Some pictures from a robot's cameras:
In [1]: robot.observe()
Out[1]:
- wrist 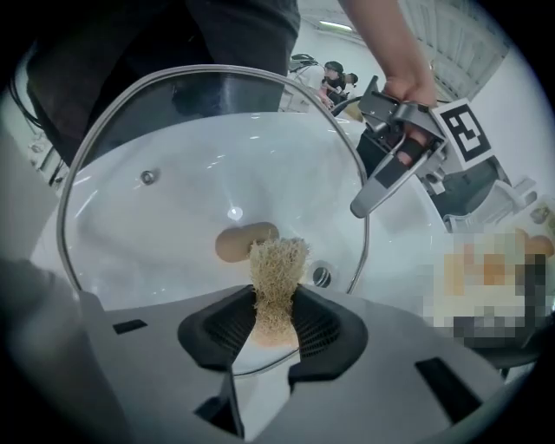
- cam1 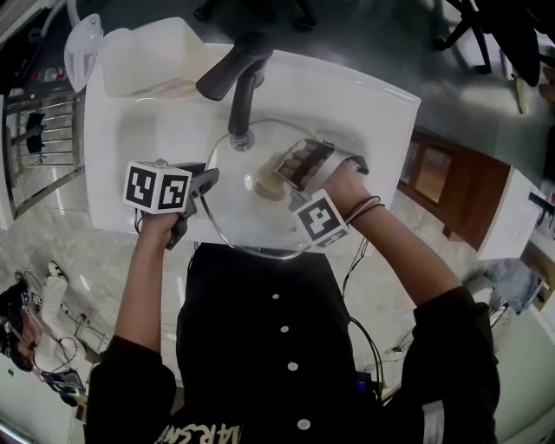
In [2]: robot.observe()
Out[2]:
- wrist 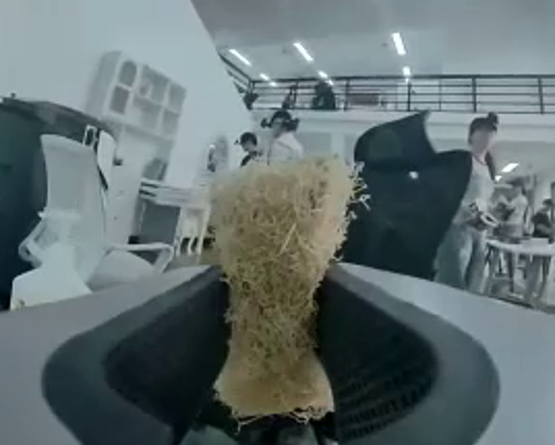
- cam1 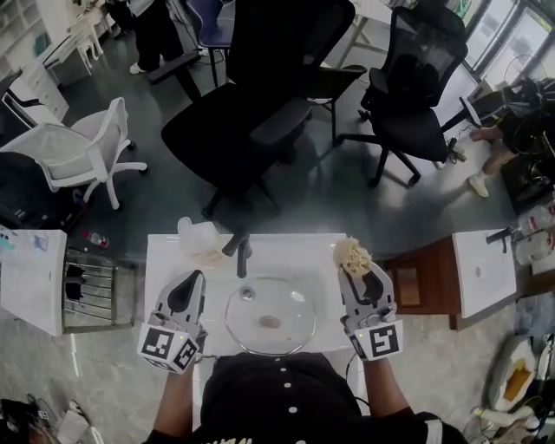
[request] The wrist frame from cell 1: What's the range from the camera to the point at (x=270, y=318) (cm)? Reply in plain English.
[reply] Maybe 10.3 cm.
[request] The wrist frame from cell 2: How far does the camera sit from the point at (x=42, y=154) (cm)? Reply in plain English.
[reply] Its depth is about 124.6 cm.
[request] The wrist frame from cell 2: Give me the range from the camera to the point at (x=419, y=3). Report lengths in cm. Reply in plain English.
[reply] Roughly 500.9 cm from the viewpoint.
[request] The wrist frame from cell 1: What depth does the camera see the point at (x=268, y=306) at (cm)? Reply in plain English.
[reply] Its depth is about 10.2 cm.
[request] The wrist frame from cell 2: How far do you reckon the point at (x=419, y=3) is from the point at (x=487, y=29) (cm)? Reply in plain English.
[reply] Estimated: 159.1 cm.
